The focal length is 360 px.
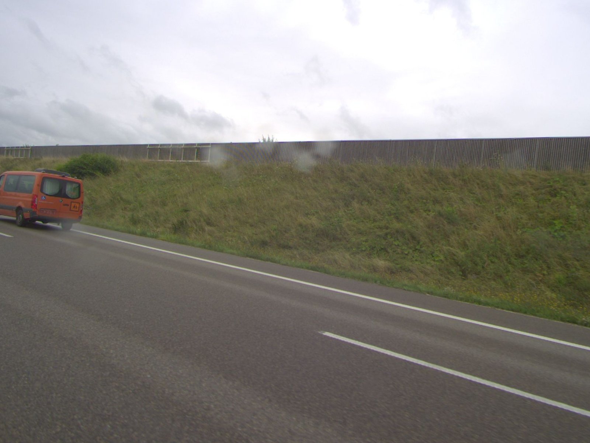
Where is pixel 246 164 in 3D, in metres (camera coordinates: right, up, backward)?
(-4.12, 4.72, -31.95)

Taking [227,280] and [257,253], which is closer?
[227,280]

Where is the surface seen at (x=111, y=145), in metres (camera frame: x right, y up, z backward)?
(-23.11, 9.17, -48.01)

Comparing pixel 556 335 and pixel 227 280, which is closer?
pixel 556 335

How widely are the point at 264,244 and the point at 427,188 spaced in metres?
10.1

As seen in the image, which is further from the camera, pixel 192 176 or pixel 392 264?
pixel 192 176

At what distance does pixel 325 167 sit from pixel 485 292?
17.4m

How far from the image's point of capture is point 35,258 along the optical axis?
891cm

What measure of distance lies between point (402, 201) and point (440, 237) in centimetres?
454

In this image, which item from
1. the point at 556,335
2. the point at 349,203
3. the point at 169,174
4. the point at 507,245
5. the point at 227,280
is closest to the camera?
the point at 556,335

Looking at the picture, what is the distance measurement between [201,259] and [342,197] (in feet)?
40.3

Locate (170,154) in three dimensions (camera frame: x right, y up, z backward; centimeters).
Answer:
(-1325, 693, -4036)

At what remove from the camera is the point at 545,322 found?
886cm

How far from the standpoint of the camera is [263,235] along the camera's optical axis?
2148cm

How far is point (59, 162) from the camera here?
51.3m

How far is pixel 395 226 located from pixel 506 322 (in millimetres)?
10364

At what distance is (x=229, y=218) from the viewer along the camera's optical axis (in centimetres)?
2459

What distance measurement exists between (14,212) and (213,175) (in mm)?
17039

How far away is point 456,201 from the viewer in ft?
62.1

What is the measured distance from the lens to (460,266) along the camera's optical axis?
15.0 metres

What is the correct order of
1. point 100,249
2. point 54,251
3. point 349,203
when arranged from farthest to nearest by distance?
1. point 349,203
2. point 100,249
3. point 54,251

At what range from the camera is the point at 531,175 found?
19380mm

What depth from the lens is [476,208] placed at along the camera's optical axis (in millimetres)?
18093
